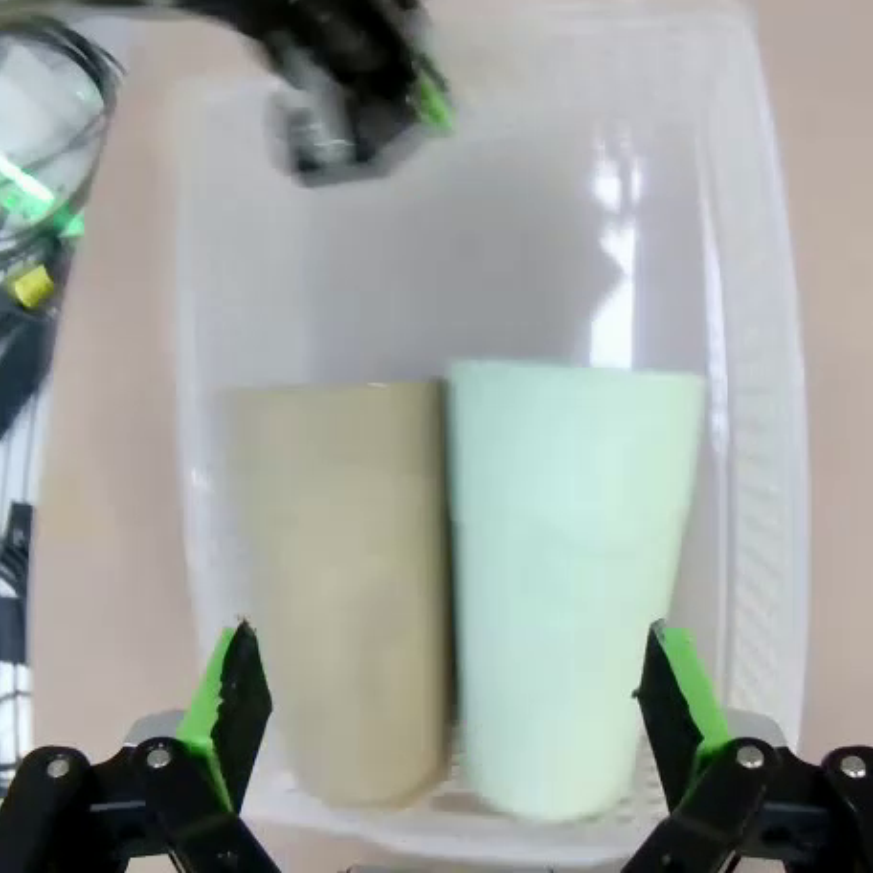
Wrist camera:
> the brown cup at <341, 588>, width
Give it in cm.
7.2
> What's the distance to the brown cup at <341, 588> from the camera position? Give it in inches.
9.2
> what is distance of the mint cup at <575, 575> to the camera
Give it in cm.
20.3
